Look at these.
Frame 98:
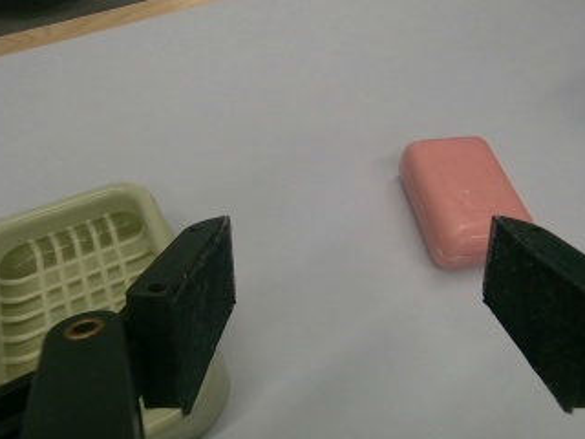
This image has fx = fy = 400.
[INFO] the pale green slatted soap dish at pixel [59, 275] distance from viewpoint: 7.6 in
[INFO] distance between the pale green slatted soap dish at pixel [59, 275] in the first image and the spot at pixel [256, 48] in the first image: 9.2 in
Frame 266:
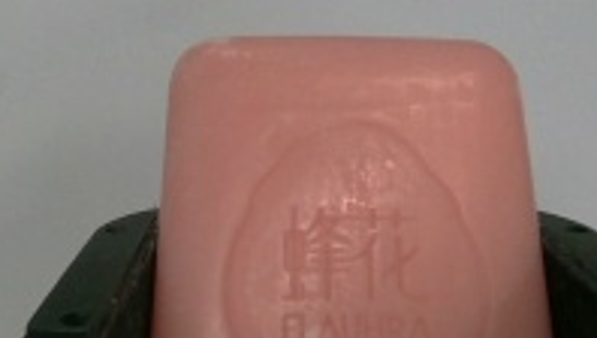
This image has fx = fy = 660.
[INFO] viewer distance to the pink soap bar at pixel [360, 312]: 3.1 in
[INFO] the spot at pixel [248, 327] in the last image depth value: 3.0 in
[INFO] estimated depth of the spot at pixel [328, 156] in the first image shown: 10.3 in
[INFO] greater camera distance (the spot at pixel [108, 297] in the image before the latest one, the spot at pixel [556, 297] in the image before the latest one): the spot at pixel [108, 297] in the image before the latest one
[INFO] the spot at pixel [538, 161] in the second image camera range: 7.3 in
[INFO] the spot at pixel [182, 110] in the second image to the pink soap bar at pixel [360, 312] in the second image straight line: 1.4 in
